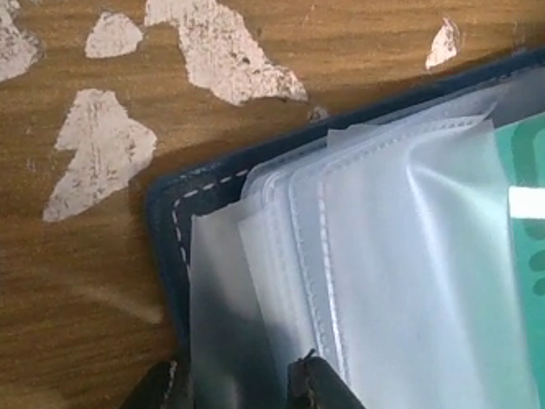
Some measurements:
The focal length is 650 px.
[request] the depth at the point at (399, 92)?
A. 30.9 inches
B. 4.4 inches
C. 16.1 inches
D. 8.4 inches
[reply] B. 4.4 inches
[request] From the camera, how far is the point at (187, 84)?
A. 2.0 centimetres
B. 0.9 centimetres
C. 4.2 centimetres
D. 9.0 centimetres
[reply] D. 9.0 centimetres
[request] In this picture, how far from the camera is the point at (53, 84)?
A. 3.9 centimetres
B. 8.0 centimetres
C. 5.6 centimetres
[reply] B. 8.0 centimetres
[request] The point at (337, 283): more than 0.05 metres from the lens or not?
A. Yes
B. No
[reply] A. Yes
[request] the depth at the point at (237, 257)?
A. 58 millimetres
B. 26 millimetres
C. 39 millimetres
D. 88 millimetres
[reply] D. 88 millimetres
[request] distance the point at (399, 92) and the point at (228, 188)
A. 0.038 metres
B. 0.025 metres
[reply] A. 0.038 metres
